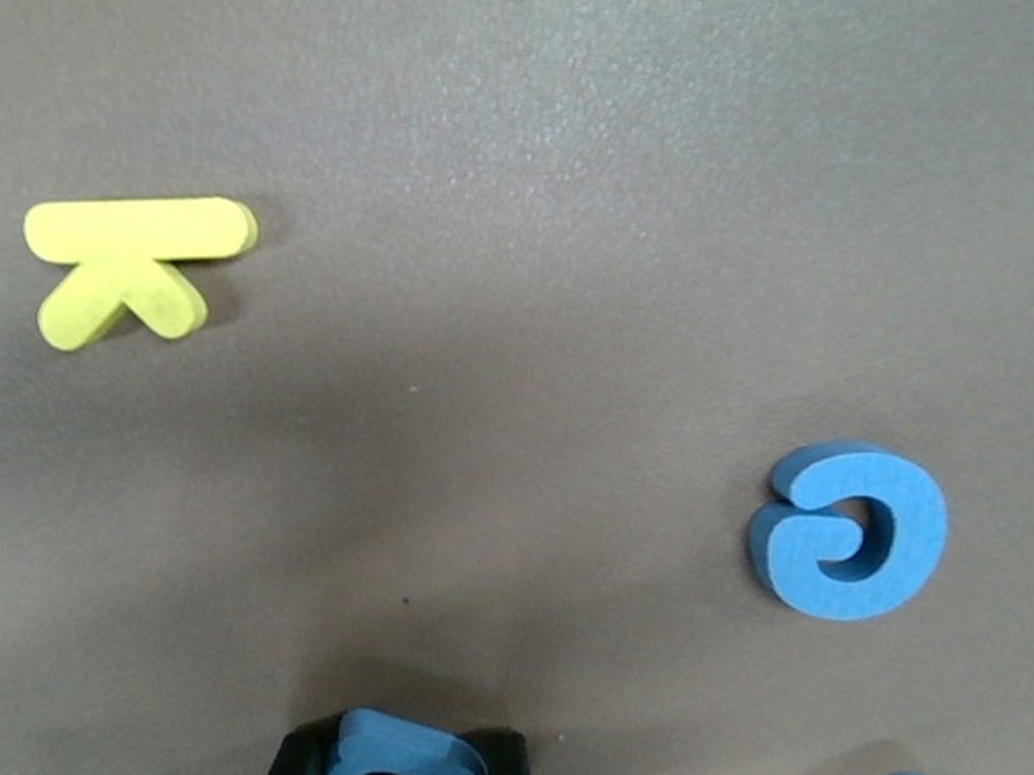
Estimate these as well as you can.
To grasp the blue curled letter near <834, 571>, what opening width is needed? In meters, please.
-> 0.029m
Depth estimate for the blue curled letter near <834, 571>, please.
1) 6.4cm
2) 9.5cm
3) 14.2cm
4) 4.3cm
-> 3
